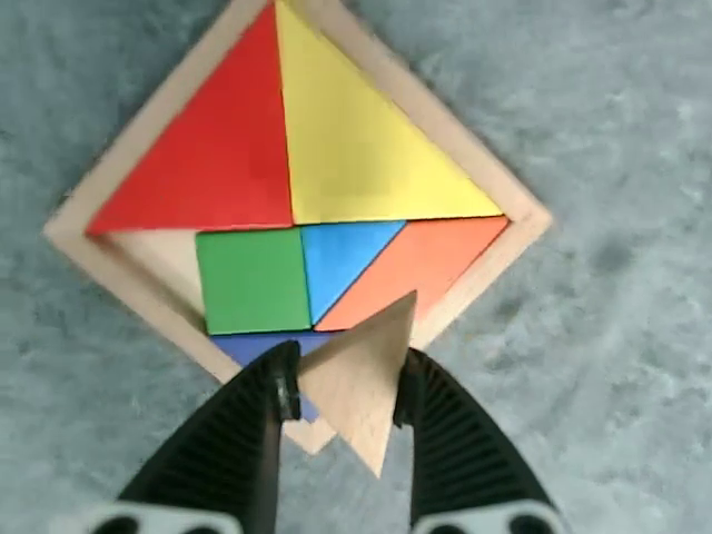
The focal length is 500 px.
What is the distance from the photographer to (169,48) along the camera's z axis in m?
0.17

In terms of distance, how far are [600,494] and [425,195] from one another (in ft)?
0.46

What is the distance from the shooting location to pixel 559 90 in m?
0.17

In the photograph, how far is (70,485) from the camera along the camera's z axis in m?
0.20

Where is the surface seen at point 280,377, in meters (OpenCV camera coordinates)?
(-0.019, 0.024, 0.109)

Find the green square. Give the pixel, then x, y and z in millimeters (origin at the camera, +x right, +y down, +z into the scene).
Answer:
(253, 278), at (-39, 4, 171)

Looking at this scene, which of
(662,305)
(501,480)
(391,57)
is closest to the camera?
(501,480)

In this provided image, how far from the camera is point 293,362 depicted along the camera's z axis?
118 mm

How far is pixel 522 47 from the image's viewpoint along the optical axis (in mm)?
164

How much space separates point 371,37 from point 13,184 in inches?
5.19

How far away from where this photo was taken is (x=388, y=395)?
0.12 metres

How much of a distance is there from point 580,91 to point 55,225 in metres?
0.18

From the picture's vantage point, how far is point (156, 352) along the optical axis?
0.613 feet

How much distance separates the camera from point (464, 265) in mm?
170

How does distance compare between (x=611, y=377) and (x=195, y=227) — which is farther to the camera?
(x=611, y=377)

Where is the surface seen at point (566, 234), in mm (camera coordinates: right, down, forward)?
(70, -12, 177)

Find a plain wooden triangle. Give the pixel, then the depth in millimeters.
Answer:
(356, 385), 121 millimeters

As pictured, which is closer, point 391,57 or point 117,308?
point 391,57

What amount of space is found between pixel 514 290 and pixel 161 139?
13.1 centimetres

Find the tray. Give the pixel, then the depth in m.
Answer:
(150,128), 0.162 m
